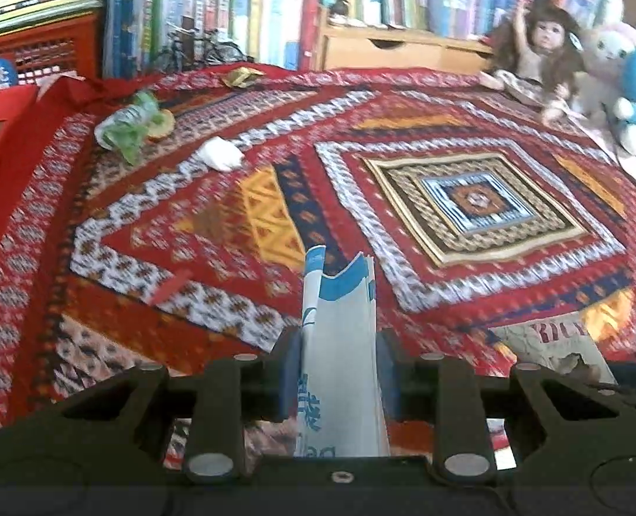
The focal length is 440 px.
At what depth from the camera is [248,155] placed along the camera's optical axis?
48.9 cm

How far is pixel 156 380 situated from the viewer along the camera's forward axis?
8.8cm

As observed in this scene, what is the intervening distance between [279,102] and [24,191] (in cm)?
39.1

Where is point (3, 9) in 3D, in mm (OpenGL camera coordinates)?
(-478, 357, -444)

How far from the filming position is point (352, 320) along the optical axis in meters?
0.136

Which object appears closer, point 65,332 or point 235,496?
point 235,496

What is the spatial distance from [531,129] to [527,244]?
37.7cm

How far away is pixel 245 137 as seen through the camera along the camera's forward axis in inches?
20.50

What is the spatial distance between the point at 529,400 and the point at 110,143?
49.2cm

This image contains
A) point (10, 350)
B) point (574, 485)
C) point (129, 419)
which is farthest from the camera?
point (10, 350)

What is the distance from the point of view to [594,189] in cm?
54.5

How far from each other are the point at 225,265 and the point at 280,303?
0.200 ft

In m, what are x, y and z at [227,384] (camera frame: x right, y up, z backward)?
(-0.019, -0.026, -0.087)

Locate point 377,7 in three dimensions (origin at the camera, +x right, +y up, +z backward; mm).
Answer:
(111, 483, -742)

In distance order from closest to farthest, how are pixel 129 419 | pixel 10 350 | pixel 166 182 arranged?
pixel 129 419 < pixel 10 350 < pixel 166 182

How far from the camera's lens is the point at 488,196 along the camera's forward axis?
1.574 feet

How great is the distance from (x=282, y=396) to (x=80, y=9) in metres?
0.650

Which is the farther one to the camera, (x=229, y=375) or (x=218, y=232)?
(x=218, y=232)

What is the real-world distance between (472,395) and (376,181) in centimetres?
40.4

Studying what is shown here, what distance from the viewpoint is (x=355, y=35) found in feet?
2.310

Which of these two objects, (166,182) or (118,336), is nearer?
(118,336)

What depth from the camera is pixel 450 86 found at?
78.2 cm

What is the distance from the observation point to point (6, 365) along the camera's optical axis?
233mm
